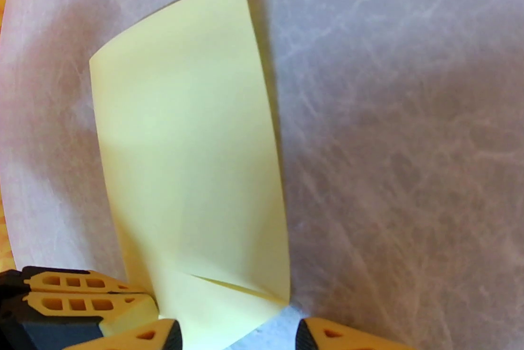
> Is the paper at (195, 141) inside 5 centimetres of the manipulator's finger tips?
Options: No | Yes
No
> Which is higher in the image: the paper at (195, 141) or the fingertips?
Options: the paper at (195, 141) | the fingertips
the paper at (195, 141)
